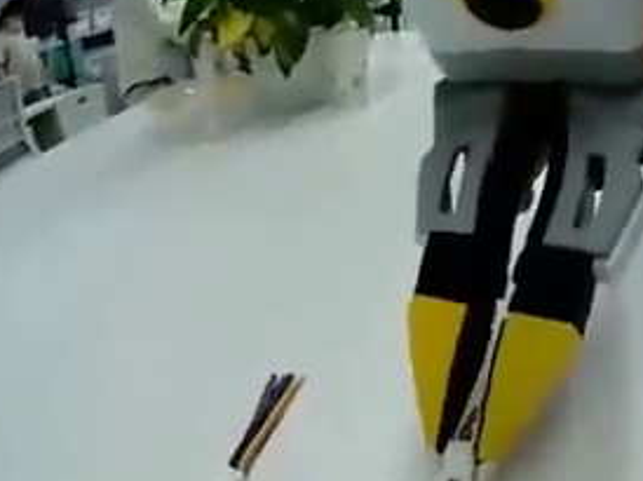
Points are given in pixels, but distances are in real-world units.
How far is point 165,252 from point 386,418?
0.250 metres

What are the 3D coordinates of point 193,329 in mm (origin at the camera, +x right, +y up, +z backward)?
(-78, -51, -287)

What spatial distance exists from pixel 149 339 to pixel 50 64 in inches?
179.89

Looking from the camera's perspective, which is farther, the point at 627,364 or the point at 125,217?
the point at 125,217

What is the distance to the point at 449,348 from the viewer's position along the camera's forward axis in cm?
14.5

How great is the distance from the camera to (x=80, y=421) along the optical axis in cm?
23.3

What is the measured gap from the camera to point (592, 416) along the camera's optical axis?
17.4cm

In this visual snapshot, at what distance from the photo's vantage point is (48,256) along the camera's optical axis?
0.440 meters

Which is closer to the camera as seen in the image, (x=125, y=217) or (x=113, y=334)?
(x=113, y=334)

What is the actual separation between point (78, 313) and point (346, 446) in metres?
0.239

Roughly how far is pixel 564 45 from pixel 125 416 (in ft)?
0.813

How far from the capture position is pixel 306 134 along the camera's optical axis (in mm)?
609

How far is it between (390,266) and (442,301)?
0.520 ft

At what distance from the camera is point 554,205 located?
0.140 meters

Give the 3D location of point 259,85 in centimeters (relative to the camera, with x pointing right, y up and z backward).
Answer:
(-10.0, 22.7, -71.1)

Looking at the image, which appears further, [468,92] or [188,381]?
[188,381]

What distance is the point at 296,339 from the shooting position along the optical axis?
261mm

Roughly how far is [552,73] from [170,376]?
0.751ft

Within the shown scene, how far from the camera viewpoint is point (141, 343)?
0.284m

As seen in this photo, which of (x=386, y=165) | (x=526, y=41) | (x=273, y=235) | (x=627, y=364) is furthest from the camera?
(x=386, y=165)

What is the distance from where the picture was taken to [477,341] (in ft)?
0.482

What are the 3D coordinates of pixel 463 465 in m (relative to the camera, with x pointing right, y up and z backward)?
(0.039, -0.066, -0.129)

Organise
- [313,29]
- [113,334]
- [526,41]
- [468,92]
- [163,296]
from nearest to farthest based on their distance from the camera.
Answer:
[526,41], [468,92], [113,334], [163,296], [313,29]
